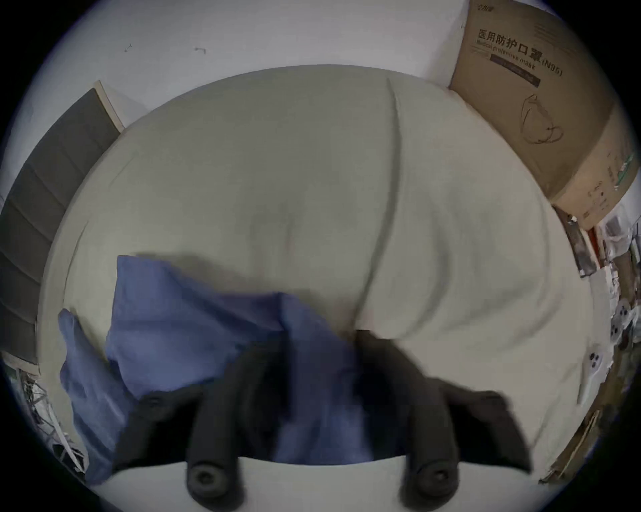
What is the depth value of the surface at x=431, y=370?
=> 9.6cm
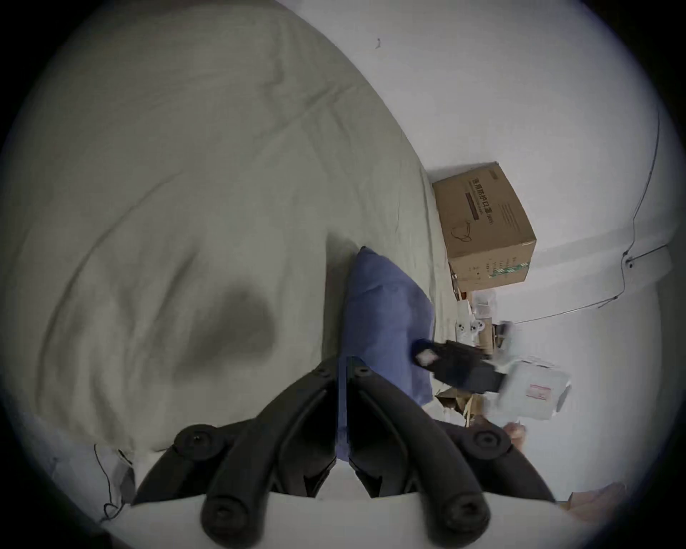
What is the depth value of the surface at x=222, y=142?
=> 12.1cm
